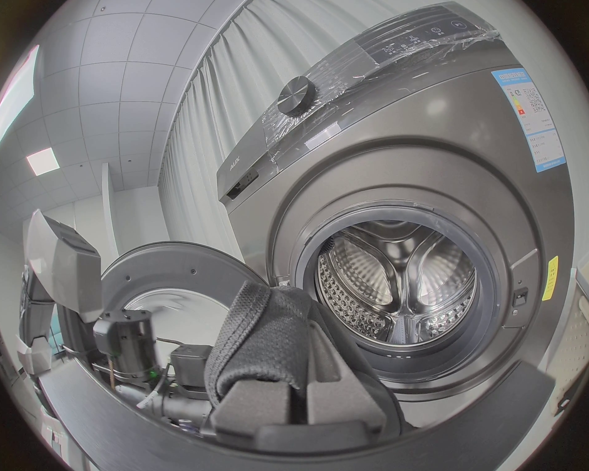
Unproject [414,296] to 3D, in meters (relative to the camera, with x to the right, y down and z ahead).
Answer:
(0.374, 0.191, 0.413)

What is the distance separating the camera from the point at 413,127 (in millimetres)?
120

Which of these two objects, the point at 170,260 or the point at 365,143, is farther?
the point at 170,260

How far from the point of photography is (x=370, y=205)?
0.586 ft

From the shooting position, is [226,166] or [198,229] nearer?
[226,166]

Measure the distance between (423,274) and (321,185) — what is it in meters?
0.42

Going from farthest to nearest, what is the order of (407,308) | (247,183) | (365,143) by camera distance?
(407,308) > (247,183) > (365,143)

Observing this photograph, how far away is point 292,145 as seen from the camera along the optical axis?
21.3 centimetres

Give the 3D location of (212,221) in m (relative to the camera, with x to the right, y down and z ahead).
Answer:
(-0.826, -0.146, 1.523)

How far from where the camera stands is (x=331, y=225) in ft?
0.71

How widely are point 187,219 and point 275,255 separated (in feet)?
7.57

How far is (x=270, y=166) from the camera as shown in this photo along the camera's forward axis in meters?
0.25

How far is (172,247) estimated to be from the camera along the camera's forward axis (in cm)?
24.9

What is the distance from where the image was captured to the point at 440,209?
13.2 centimetres

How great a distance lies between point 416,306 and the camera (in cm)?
41.3

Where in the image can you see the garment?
[257, 332]

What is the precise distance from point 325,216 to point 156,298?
33.5 centimetres

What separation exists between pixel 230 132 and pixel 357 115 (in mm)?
1257
